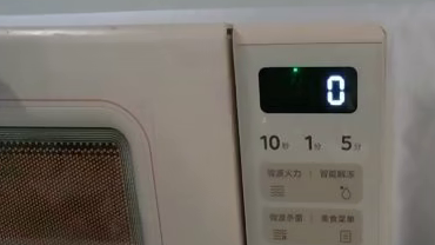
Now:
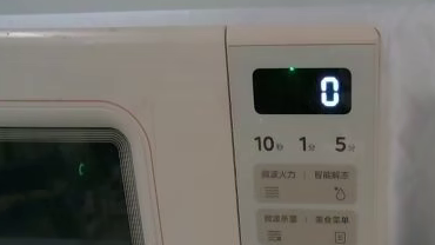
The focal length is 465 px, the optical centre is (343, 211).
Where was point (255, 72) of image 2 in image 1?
[261, 71]
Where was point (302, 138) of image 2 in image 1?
[308, 137]
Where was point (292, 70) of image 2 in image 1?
[295, 69]
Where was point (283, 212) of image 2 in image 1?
[289, 211]
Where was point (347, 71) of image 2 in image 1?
[353, 70]
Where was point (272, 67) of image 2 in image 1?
[278, 66]
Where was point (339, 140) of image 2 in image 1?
[345, 139]
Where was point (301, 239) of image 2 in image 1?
[306, 238]
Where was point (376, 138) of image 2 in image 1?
[382, 137]
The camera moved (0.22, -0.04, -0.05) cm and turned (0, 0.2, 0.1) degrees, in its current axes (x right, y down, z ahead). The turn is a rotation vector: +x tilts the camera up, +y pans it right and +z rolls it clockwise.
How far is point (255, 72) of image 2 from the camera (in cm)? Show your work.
Same point in image 1: (261, 71)
Lens distortion: small
Without the rotation = (261, 71) rotated by (0, -0.2, -0.1) degrees = (259, 71)
Shift in x = 259 - 255 = 4 px, too small to triangulate
Depth by eye ≈ 24.5 cm
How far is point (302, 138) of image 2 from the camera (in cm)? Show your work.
Same point in image 1: (308, 137)
Lens distortion: small
Without the rotation = (308, 137) rotated by (0, -0.2, -0.1) degrees = (306, 137)
Shift in x = 306 - 302 = 4 px, too small to triangulate
Depth by eye ≈ 25.5 cm
